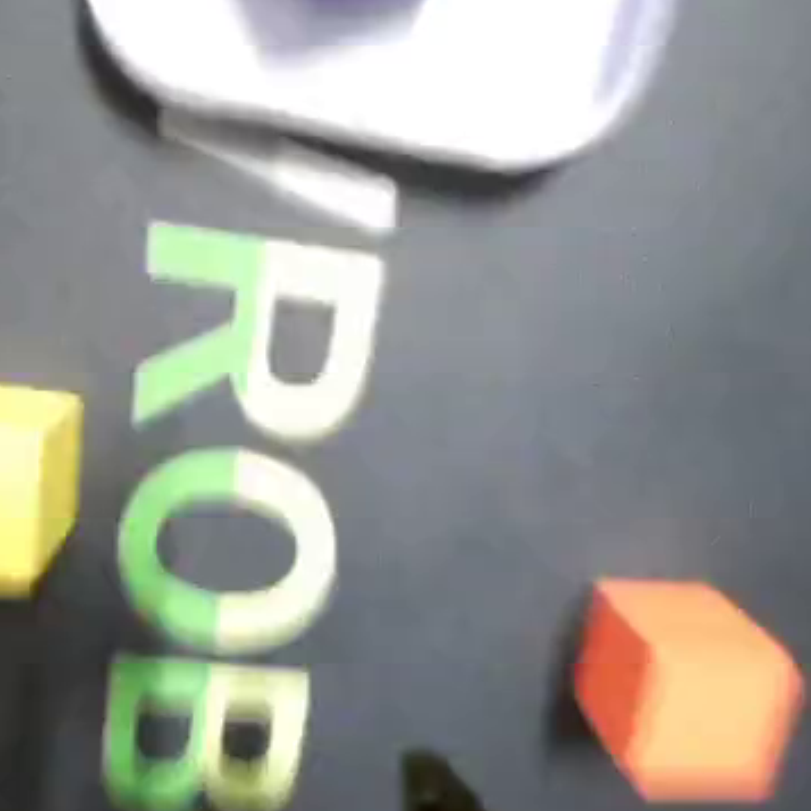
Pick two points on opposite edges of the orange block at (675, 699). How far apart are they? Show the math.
Physical span ≈ 4.0 cm
Edges: (652, 799), (702, 585)
Span in the image = √((702 - 652)² + (799 - 585)²) = 220 px
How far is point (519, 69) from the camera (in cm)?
11.9
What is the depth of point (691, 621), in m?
0.14
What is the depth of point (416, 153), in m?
0.12
